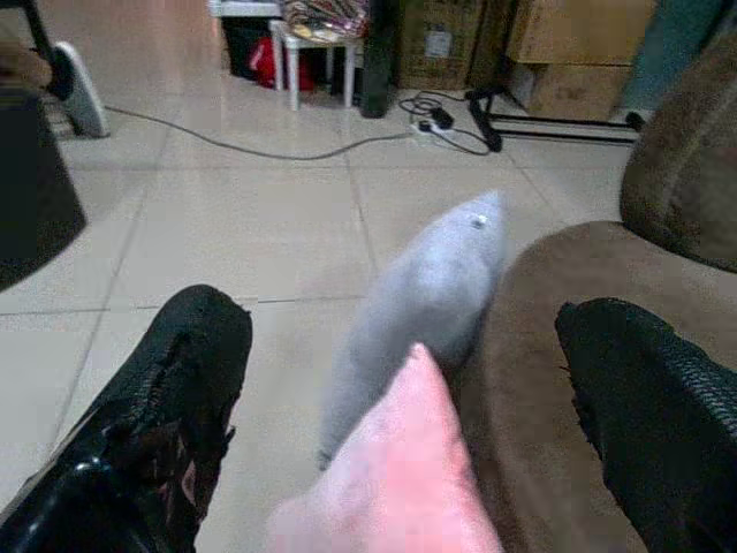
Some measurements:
What is the depth value of the point at (411,527)?
The camera is 0.342 m from the point at (411,527).
Let me know the depth of the point at (466,476).
0.379 m from the camera.
Can you tell me whether the point at (428,133) or the point at (553,504) is closer to the camera?
The point at (553,504) is nearer.
